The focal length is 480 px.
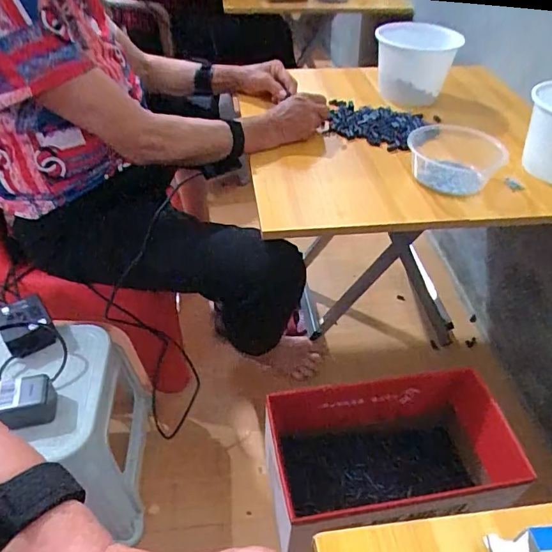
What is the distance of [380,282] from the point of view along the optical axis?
1290mm

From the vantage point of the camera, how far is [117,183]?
0.843m

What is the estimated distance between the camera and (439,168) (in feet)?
2.527

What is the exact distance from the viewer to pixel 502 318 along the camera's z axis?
1172 mm

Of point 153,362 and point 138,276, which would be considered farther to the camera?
point 153,362

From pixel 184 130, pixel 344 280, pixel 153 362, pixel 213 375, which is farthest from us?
pixel 344 280

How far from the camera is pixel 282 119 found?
885mm

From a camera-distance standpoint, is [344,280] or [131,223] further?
[344,280]

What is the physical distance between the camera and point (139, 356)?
3.268 feet

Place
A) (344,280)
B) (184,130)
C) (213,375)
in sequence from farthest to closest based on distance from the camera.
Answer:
(344,280)
(213,375)
(184,130)

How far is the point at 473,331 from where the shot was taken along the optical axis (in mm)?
1256

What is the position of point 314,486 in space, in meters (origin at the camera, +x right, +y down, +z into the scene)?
(0.070, 0.389, 0.890)

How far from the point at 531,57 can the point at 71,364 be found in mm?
1163

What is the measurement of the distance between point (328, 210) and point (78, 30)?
1.741 ft

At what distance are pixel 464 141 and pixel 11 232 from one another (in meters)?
0.807

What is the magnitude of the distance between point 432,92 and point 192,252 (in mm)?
615

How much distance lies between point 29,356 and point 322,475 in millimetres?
558

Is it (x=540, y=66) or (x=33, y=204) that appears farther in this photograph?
(x=540, y=66)

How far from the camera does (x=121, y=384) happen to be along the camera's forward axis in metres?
1.018

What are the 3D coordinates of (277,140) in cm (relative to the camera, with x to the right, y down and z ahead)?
(0.3, -26.5, 94.5)

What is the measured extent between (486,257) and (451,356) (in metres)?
0.267

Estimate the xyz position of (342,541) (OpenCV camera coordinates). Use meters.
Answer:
(0.051, 0.206, 0.374)

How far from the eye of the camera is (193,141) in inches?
30.71
